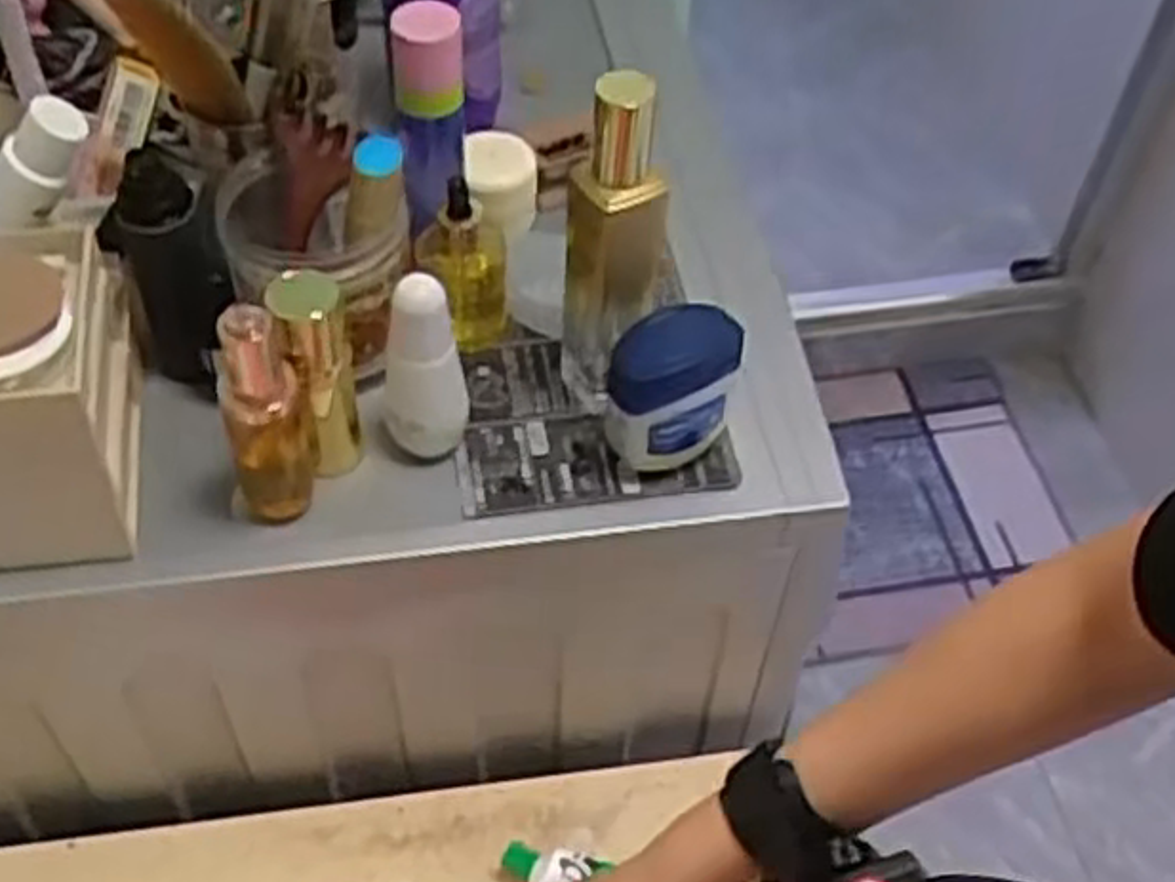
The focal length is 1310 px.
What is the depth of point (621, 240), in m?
0.641
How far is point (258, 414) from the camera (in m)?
0.627
